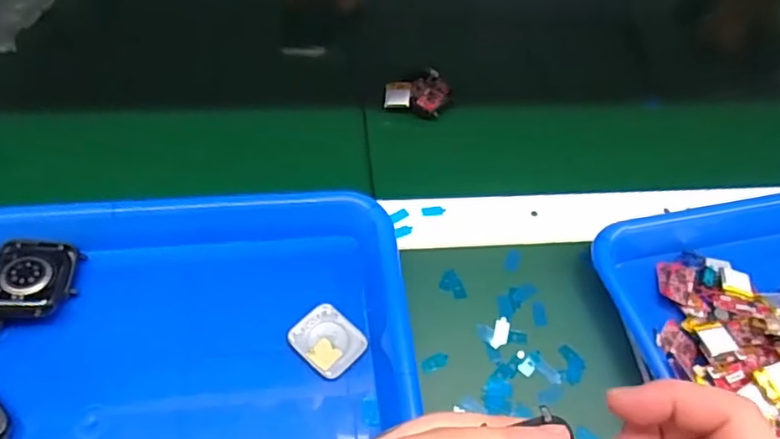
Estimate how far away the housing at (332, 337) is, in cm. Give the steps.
Edges: (304, 316), (352, 364)
Actual span ≈ 3.9 cm
Apparent span = √((352 - 304)² + (364 - 316)²) = 68 px
Focal length ≈ 590 px
Depth = focal length × actual span / apparent span = 590 × 3.9 / 68 = 33.8 cm
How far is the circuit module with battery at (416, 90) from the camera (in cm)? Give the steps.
Edges: (384, 93), (451, 93)
Actual span ≈ 5.4 cm
Apparent span = 451 - 384 = 67 px
Depth = focal length × actual span / apparent span = 590 × 5.4 / 67 = 47.6 cm
